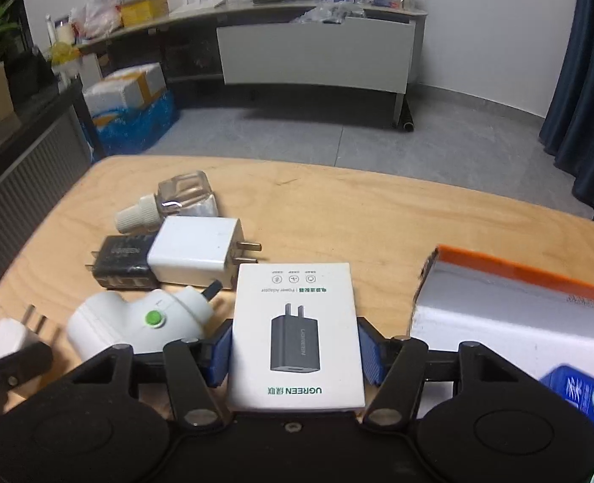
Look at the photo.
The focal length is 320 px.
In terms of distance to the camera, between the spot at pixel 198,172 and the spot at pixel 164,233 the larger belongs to the spot at pixel 198,172.
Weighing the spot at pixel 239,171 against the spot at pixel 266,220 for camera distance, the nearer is the spot at pixel 266,220.
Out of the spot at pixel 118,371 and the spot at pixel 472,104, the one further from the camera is the spot at pixel 472,104.
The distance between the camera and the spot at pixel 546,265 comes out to 17.7 cm.
